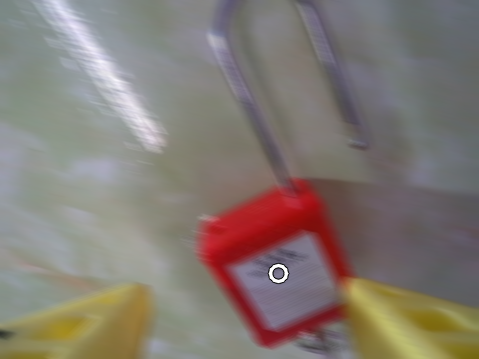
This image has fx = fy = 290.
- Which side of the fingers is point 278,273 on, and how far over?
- right: 0.010 meters
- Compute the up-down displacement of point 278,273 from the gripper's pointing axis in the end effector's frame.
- up: 0.008 meters
